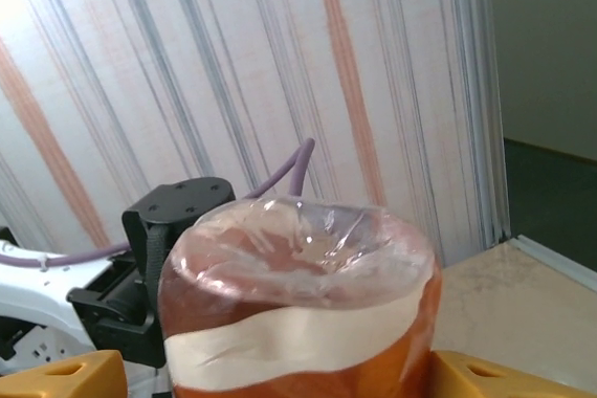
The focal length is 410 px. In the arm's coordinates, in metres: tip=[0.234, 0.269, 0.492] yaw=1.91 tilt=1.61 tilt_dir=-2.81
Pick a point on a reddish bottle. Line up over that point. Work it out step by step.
Reddish bottle: pixel (297, 304)
Spot straight below the gripper: (273, 369)
Error right in the image ≈ 0.011 m
Error up in the image ≈ -0.008 m (measured parallel to the ground, though from here the point appears above the landing spot)
Image right, in the arm's axes = (cos(yaw), sin(yaw)) = (cos(1.91), sin(1.91)) = (-0.333, 0.943)
Image up, in the arm's axes = (-sin(yaw), cos(yaw)) = (-0.943, -0.333)
Move = error right × image right + error up × image up = 0.011 × (-0.333, 0.943) + (-0.008) × (-0.943, -0.333) = (0.004, 0.013) m
Goal = tip + move = (0.234, 0.269) + (0.004, 0.013) = (0.238, 0.282) m
Distance to move = √(0.004² + 0.013²) = 0.014 m
Lined up before moving (within 0.02 m)? 0.014 < 0.02, so yes
